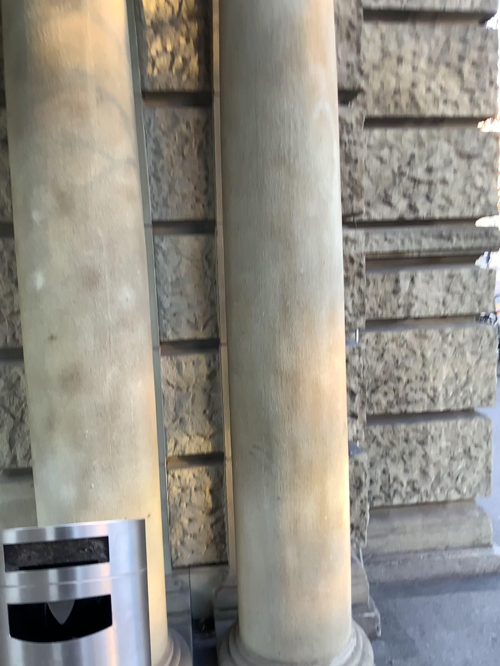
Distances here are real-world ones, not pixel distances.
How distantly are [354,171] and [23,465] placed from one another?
2097mm

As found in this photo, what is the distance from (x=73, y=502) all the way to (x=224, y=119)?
131 centimetres

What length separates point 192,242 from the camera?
2326mm

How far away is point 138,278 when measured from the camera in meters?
1.78

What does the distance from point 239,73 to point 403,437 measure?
6.78 ft

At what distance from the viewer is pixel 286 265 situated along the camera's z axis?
1.72m

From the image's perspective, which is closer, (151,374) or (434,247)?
(151,374)

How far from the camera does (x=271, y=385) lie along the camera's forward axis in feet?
5.81

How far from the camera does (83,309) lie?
167cm

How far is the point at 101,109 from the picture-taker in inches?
65.2

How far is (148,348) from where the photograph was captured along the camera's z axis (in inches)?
71.5

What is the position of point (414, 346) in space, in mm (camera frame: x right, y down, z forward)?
(874, 108, 2922)

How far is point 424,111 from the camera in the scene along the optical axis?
279 centimetres

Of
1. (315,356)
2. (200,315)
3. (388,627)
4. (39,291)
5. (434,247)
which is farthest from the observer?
(434,247)

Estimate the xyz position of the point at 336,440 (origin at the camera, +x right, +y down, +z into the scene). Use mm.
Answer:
(290, 379, 1836)

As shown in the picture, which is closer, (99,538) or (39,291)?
(99,538)

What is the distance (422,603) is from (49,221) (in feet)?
8.37

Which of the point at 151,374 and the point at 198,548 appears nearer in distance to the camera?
the point at 151,374

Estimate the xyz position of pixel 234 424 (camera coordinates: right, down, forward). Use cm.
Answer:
(-5, 33, 186)

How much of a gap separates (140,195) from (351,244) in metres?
1.36

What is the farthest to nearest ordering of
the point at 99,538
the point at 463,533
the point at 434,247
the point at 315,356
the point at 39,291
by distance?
1. the point at 463,533
2. the point at 434,247
3. the point at 315,356
4. the point at 39,291
5. the point at 99,538

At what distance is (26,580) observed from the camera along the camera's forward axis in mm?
1230

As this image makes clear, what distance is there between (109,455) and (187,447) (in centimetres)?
73
